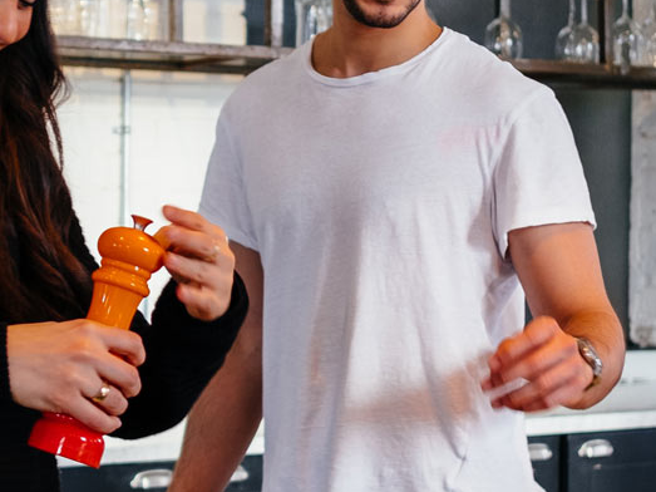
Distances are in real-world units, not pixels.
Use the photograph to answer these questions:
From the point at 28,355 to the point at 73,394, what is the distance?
0.20 ft

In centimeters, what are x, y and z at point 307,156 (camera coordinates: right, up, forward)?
(-3, 13, 247)

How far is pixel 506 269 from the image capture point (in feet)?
7.82

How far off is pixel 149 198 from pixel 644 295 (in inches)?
65.4

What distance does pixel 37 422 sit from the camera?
1730 mm

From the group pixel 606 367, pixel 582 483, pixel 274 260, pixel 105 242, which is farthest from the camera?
pixel 582 483

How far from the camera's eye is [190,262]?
174cm

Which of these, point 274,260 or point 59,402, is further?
point 274,260

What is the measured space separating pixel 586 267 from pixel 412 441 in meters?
0.33

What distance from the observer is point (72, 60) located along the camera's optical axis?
4068mm

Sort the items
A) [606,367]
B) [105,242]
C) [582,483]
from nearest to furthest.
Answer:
[105,242] < [606,367] < [582,483]

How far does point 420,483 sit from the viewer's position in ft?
7.57

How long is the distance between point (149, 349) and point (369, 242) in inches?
19.1

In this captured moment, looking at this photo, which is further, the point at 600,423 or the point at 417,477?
the point at 600,423

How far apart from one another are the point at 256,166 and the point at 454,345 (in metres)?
0.42

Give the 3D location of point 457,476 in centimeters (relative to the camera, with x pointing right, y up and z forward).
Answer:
(18, -31, 231)

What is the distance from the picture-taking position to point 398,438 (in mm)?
2334

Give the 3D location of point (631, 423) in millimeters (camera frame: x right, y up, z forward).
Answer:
(752, -440, 4217)

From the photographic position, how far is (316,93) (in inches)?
99.0

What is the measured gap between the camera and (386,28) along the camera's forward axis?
245 centimetres

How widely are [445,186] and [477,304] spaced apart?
170 mm

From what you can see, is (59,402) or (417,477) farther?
(417,477)

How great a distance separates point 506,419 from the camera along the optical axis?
2.37 m
